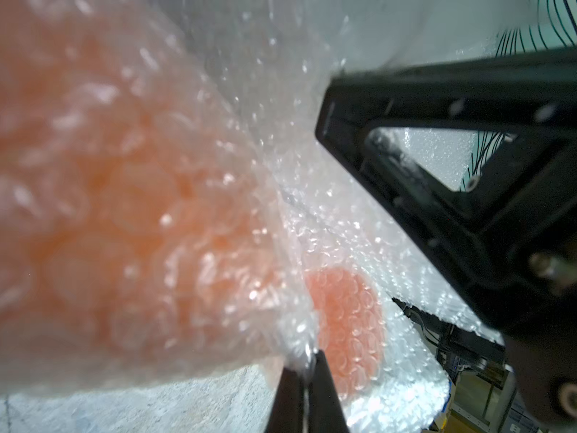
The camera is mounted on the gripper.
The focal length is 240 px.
From this vantage point, how far off is the spot at pixel column 453, row 360 (meters)?
Answer:
0.343 m.
From this vantage point, how far off is the spot at pixel column 362, row 142 (meters)?
Answer:
0.073 m.
From this vantage point, how far off is the spot at pixel column 455, row 269 (meters)?
Answer:
0.075 m.
From this vantage point, how far off is the spot at pixel column 573, row 372 (meters)?
Answer:
0.056 m.
From this vantage point, how far off is the spot at pixel column 517, row 34 (meters)?
Answer:
0.428 m.
From this vantage point, how far off is the spot at pixel column 373, row 138 (meters)?
Answer:
0.074 m.
Please report the distance between the lens and the spot at pixel column 390, row 191. Answer in meters.
Answer:
0.080 m.
